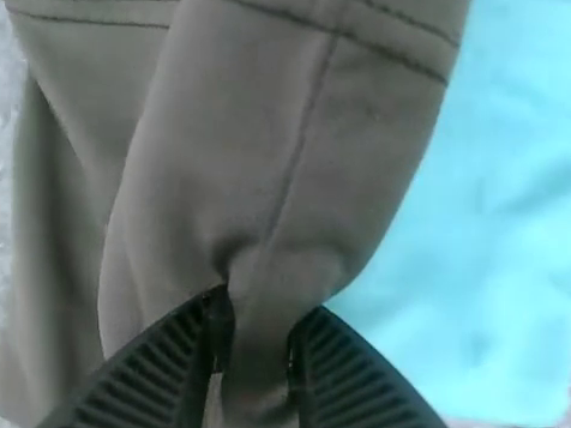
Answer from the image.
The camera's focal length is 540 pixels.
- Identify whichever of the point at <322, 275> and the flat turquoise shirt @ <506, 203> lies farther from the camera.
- That would be the flat turquoise shirt @ <506, 203>.
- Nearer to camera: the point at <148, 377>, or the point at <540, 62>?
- I'd say the point at <148, 377>.
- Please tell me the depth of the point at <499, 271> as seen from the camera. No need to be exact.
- The depth is 8 in.
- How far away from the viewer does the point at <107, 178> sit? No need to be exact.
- 7 in.
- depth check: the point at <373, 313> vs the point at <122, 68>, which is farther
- The point at <373, 313>, it's more distant.
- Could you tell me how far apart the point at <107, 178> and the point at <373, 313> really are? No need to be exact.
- Straight line: 4 in.
